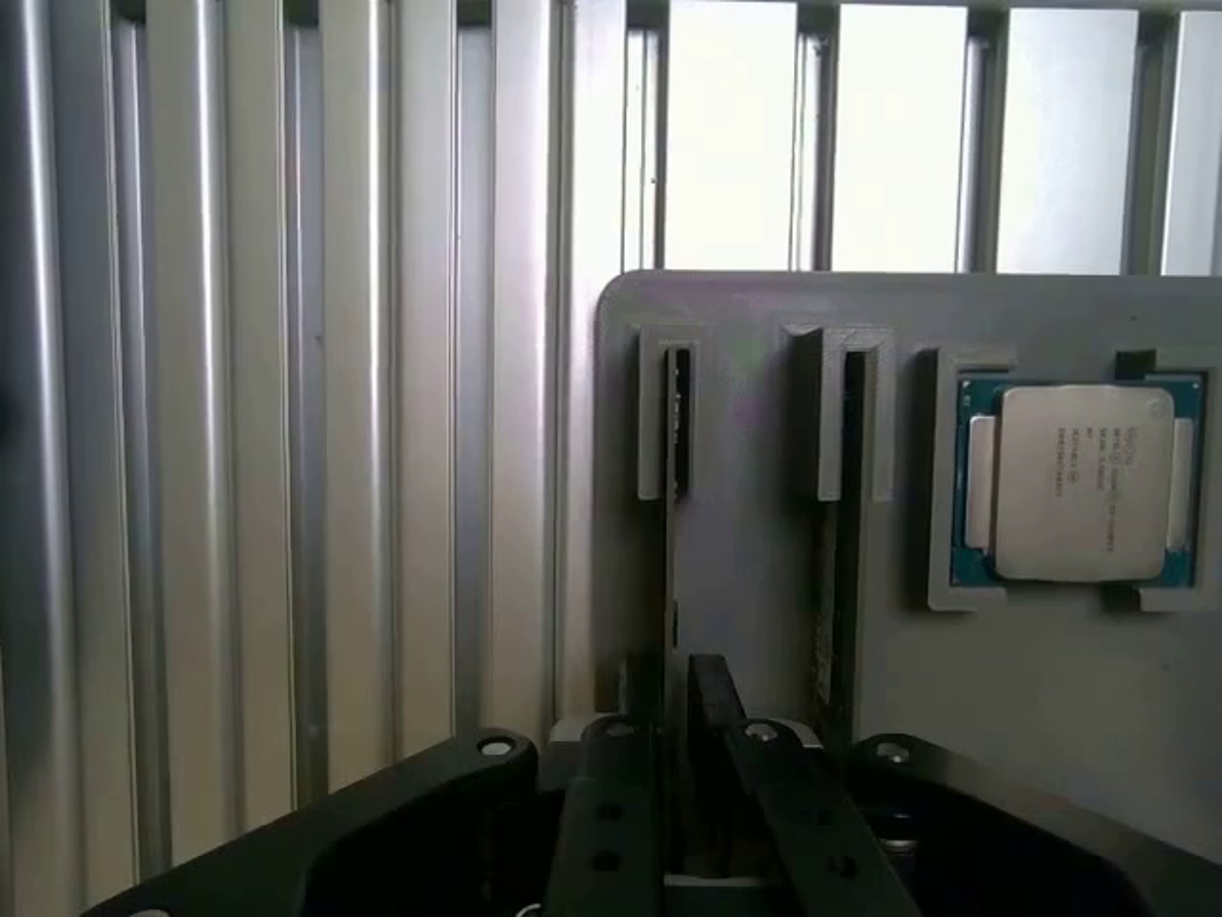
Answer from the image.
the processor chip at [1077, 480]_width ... 38 millimeters
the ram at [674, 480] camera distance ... 153 millimeters
